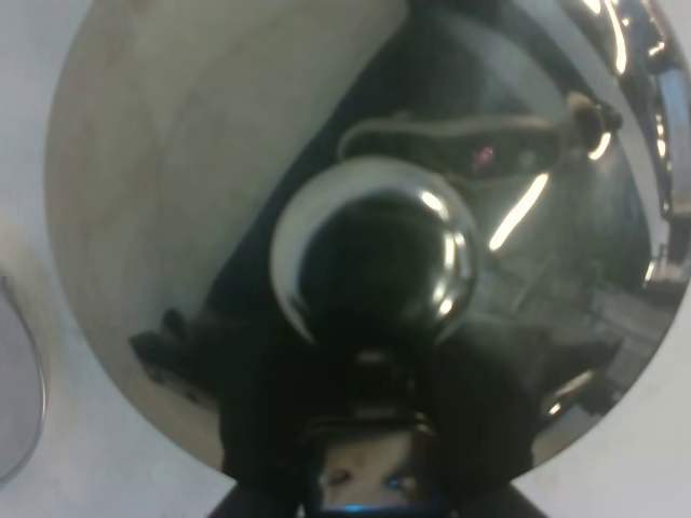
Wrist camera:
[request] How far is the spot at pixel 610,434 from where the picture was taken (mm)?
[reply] I'd say 242 mm.
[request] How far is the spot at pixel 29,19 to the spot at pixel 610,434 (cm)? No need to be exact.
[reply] Straight line: 26 cm.
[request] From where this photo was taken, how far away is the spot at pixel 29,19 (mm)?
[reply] Somewhere near 237 mm.
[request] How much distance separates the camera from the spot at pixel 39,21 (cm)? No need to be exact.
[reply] About 24 cm from the camera.
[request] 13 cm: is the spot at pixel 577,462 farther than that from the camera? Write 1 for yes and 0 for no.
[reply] 1
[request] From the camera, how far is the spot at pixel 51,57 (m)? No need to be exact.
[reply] I'd estimate 0.23 m.
